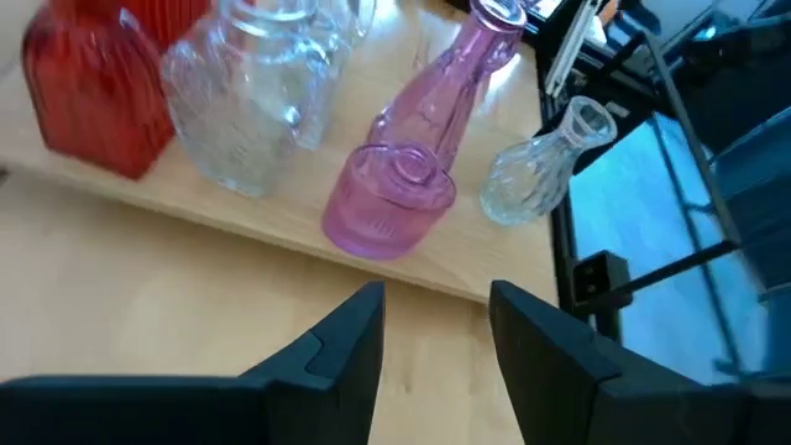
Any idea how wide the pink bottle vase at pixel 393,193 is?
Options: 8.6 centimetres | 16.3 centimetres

8.6 centimetres

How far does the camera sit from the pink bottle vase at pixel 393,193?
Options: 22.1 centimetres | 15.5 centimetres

22.1 centimetres

